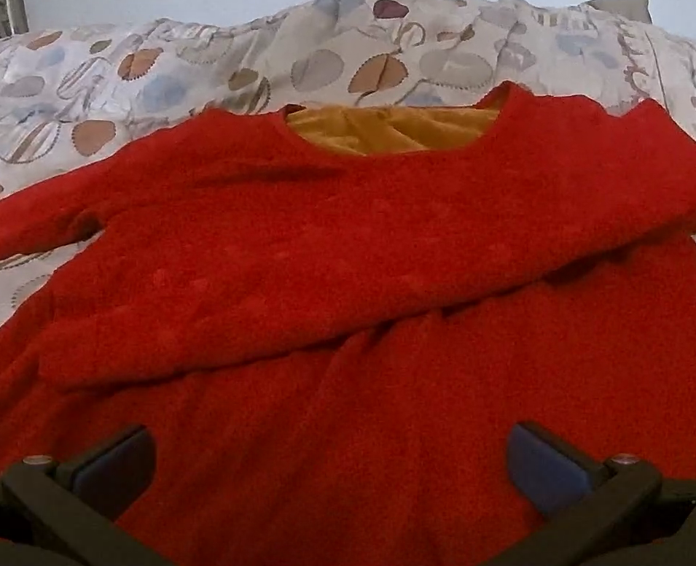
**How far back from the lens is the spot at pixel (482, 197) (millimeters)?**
The camera is 286 mm from the spot at pixel (482, 197).

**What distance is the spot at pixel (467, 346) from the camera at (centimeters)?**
Estimated at 19.1 cm.

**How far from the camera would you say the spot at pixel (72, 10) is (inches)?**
The depth is 59.6 in.

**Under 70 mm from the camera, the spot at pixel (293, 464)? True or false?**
false

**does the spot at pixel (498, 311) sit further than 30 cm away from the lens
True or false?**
false

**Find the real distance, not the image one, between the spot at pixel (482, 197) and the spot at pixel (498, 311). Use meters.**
It comes to 0.099 m.

